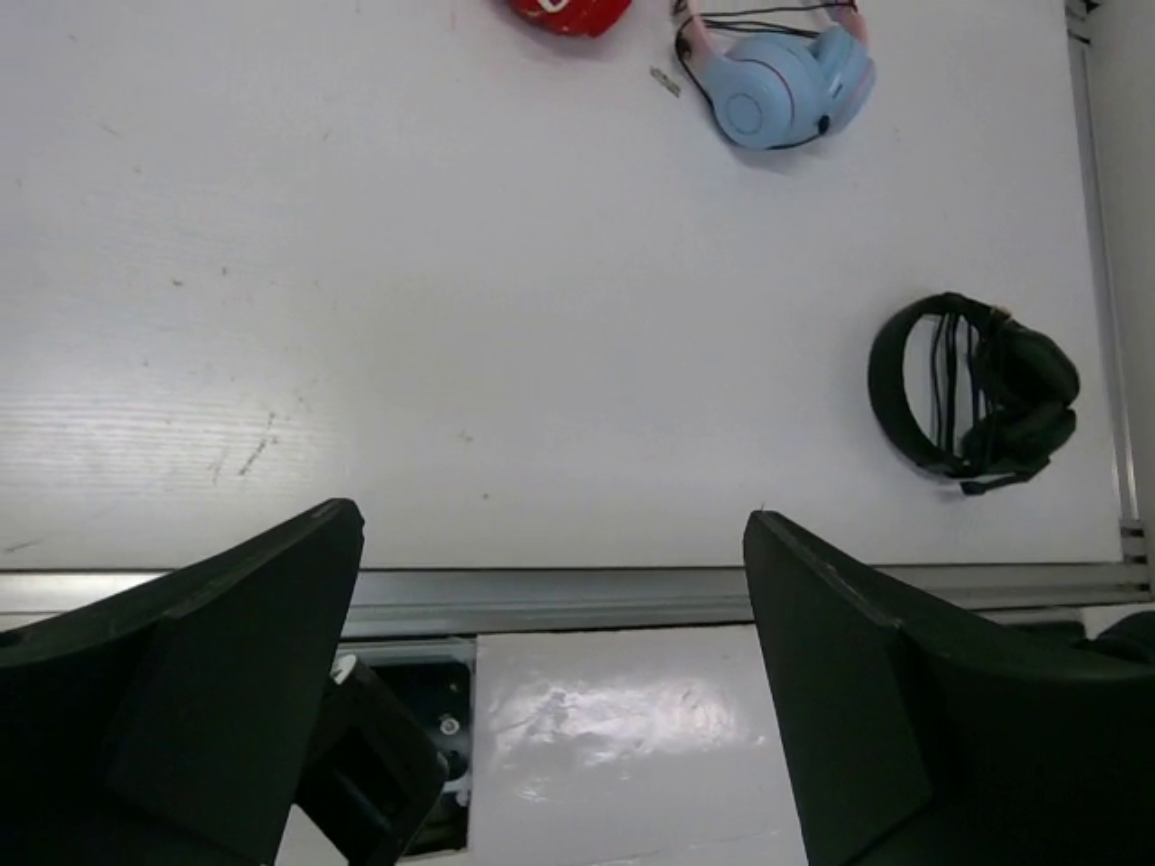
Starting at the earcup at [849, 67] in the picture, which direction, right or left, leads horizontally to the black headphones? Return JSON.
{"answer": "right"}
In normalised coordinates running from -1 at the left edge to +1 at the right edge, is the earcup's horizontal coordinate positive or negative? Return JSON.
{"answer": "positive"}
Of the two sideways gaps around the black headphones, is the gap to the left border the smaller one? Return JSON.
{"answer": "no"}
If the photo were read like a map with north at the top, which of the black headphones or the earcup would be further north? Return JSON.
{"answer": "the earcup"}
